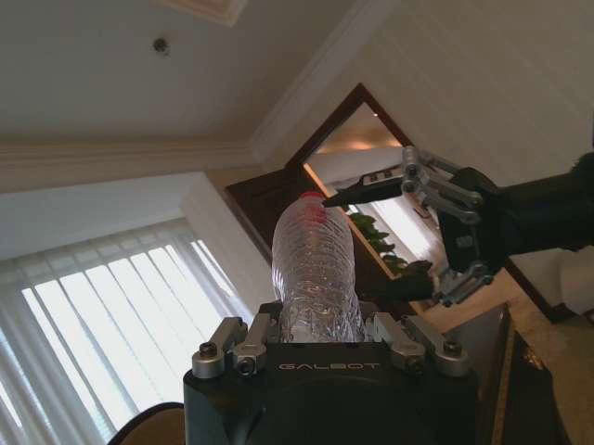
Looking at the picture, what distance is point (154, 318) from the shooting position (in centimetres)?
267.8

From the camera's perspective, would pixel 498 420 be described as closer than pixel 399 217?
Yes

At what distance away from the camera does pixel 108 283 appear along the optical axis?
2.63 metres

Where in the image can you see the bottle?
(315, 269)

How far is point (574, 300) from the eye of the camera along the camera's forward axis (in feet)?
6.21

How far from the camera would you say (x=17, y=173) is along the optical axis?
169.8cm

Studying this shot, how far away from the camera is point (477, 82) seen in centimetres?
213.8

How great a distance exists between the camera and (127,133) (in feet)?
7.12

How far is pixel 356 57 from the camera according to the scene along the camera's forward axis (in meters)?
2.53

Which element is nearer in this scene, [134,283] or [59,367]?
[59,367]

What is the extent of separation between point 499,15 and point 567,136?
0.76 meters

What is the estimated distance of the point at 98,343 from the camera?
234.0 cm

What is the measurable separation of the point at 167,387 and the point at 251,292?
0.84m

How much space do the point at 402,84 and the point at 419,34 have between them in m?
0.30

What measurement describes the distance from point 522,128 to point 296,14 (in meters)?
1.47

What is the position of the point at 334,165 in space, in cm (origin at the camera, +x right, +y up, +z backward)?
(28.4, 48.2, -289.8)

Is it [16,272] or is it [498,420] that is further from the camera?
[16,272]

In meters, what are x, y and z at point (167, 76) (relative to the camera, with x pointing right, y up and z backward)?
(-0.709, 0.810, -1.966)
